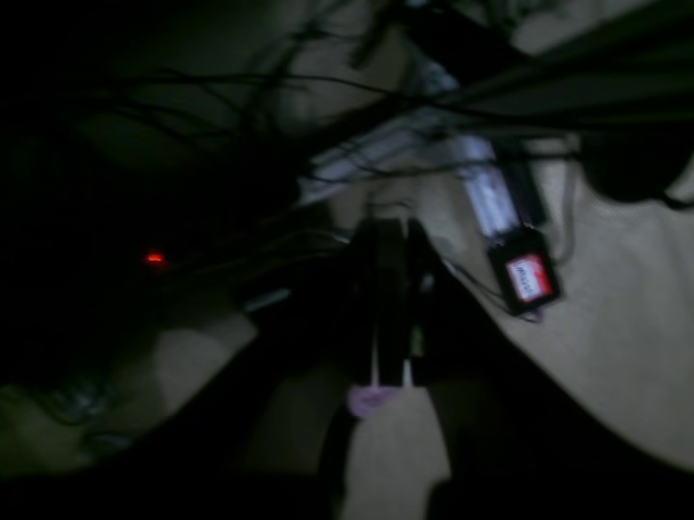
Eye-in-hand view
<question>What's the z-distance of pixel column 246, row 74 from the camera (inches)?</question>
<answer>19.8</answer>
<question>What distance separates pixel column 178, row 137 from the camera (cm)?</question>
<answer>51.7</answer>
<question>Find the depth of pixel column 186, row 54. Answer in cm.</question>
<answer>50.1</answer>
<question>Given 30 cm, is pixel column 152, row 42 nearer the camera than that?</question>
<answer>nope</answer>
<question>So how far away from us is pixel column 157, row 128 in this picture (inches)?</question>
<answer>20.2</answer>
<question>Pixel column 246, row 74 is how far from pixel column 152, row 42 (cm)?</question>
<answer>11.4</answer>
